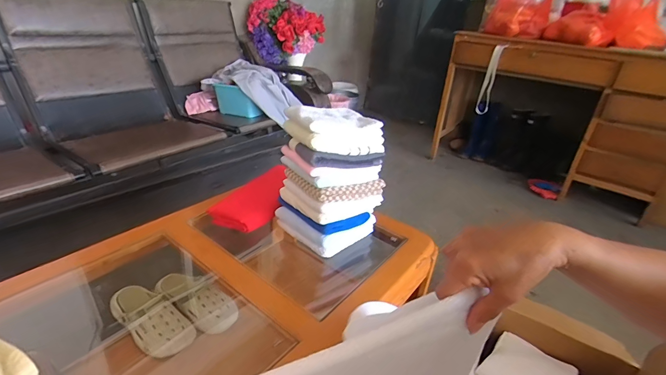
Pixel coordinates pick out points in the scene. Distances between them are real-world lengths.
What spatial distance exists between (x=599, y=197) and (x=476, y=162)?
0.68 metres

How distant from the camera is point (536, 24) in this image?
6.884 feet

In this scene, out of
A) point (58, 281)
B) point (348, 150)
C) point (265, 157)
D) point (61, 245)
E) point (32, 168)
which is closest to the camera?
point (348, 150)

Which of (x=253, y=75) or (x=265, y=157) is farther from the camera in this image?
(x=265, y=157)

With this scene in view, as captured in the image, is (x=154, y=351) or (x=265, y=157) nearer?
(x=154, y=351)

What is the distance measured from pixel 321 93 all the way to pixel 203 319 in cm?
139.7

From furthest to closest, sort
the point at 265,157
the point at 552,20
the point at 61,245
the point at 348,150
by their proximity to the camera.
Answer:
1. the point at 552,20
2. the point at 265,157
3. the point at 61,245
4. the point at 348,150

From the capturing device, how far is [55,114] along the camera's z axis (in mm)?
1382

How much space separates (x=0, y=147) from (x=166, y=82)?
0.74m

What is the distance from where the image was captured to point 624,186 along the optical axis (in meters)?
1.68

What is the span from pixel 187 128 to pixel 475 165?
176.1 centimetres

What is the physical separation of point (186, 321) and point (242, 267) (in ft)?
1.05

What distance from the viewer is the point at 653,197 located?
1616 millimetres

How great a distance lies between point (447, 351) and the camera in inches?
14.04

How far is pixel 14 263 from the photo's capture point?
117.1cm

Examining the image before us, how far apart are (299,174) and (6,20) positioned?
1.44 m

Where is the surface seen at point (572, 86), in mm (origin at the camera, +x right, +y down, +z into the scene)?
(1287, -541, 1827)

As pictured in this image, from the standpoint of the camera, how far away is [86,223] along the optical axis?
4.425 ft

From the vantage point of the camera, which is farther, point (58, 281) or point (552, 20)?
point (552, 20)

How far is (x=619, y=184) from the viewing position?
1.68 meters

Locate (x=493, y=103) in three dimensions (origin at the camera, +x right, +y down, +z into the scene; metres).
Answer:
(1.047, -0.549, 2.214)

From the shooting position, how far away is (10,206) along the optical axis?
994mm

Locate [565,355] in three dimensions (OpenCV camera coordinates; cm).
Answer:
(56.9, 41.1, 83.1)
